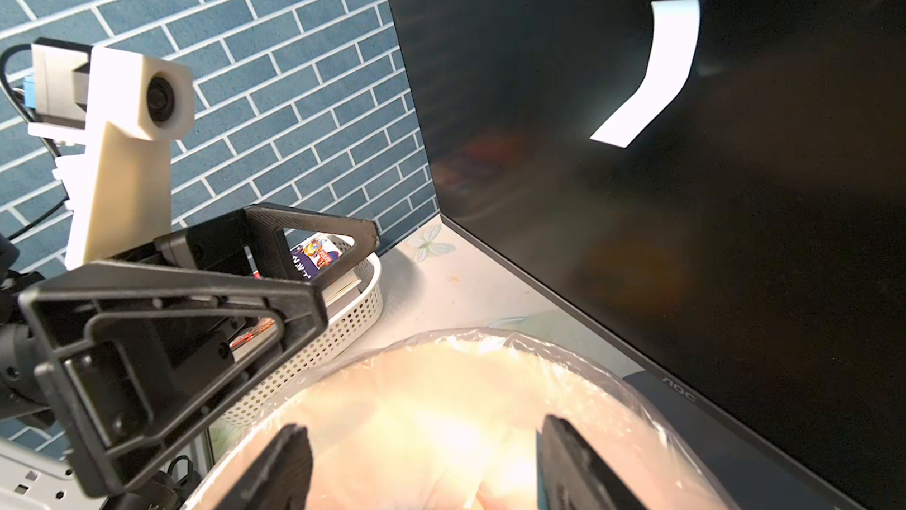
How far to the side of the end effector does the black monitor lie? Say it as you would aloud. Twelve centimetres to the right.
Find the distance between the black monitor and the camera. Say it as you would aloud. Eighteen centimetres.
